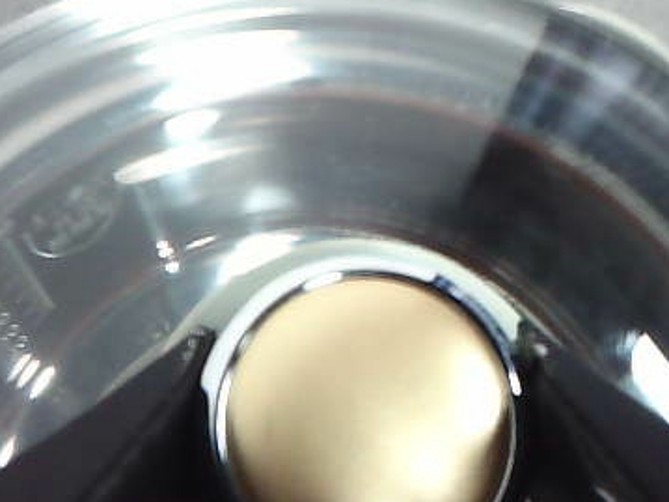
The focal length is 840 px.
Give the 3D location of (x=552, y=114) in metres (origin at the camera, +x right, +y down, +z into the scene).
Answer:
(0.048, -0.030, 0.181)

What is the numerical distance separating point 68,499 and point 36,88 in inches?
4.62

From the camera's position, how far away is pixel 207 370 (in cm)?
11.6

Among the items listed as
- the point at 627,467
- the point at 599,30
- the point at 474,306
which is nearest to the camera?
the point at 627,467

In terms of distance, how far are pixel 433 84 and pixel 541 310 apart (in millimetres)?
56

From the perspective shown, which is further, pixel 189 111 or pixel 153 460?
pixel 189 111

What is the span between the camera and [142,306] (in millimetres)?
187

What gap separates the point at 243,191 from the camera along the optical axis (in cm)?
19.1

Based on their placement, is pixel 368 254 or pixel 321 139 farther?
pixel 321 139

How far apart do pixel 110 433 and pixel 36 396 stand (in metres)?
0.09

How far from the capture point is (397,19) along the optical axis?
0.18m

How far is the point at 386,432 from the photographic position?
0.10m

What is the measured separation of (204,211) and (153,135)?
0.02 m

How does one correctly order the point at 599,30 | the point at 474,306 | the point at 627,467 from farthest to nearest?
the point at 599,30 > the point at 474,306 > the point at 627,467

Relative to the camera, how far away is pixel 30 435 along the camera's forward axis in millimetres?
178

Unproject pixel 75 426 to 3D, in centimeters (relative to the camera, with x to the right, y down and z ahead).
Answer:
(-2.9, 2.0, 10.0)

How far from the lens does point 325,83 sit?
0.615ft

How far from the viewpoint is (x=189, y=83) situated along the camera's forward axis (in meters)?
0.19

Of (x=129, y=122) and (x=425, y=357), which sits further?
(x=129, y=122)

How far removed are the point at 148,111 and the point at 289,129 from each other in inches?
1.22

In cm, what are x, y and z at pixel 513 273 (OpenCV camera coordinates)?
(4.0, 0.5, 19.0)

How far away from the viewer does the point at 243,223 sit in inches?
7.54
